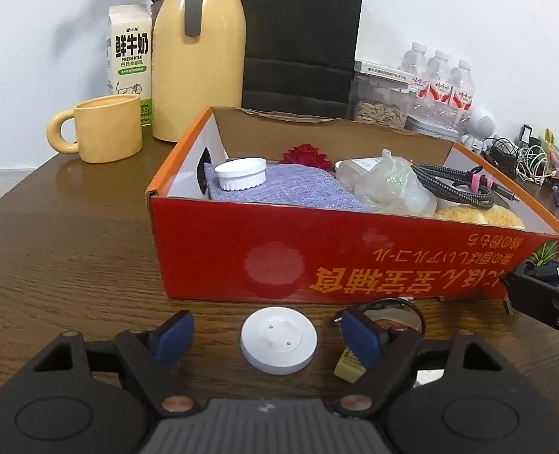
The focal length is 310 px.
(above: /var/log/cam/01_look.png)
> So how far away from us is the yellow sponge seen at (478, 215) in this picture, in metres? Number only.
0.202
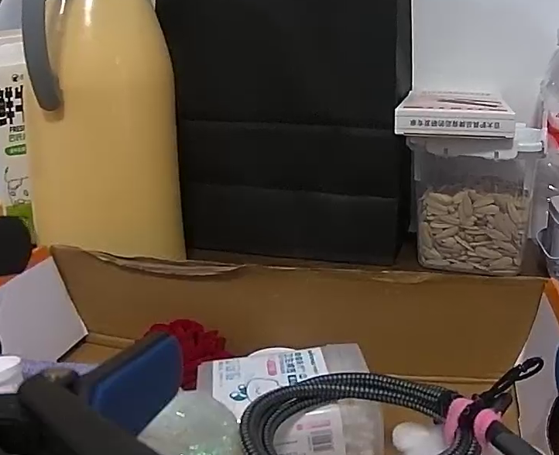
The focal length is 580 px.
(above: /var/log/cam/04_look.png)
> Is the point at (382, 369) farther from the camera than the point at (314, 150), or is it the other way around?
point at (314, 150)
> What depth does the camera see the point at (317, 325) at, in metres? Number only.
0.339
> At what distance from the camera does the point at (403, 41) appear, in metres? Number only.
0.482
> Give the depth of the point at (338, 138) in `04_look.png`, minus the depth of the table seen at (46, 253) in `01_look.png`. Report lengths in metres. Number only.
0.319
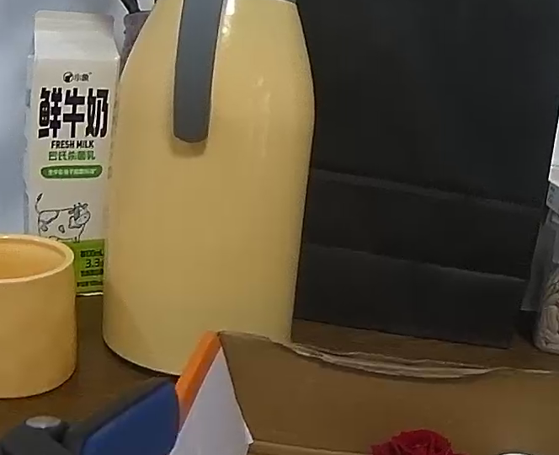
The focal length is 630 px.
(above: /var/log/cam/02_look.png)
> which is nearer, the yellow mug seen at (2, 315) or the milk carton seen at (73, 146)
yellow mug
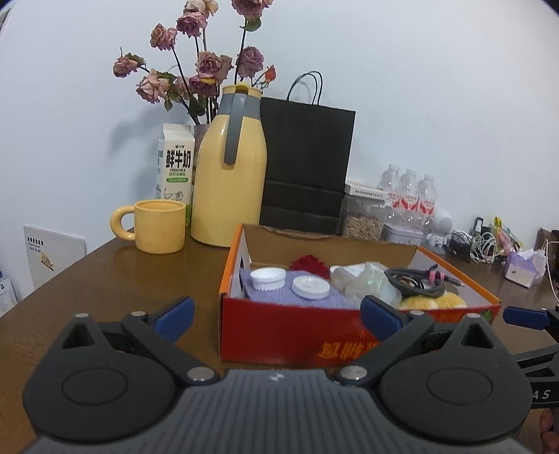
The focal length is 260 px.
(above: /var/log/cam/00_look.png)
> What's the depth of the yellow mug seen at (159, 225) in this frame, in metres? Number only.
0.398
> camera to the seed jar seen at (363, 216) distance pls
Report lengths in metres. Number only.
0.610
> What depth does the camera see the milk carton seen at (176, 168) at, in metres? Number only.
0.531
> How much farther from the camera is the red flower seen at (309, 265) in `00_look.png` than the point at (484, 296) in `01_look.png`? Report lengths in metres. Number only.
0.184
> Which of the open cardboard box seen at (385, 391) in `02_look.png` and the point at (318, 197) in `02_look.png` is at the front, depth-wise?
open cardboard box seen at (385, 391) in `02_look.png`
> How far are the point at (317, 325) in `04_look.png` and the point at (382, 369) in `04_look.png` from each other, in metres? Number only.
0.047
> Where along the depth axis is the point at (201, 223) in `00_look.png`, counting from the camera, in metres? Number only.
0.482
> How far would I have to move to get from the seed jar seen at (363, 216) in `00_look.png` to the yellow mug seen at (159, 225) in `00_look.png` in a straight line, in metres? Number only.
0.456
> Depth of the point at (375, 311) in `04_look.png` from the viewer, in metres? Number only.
0.327
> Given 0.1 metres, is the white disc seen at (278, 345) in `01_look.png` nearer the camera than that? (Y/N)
N
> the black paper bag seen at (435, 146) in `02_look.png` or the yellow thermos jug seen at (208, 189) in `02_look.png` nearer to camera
yellow thermos jug
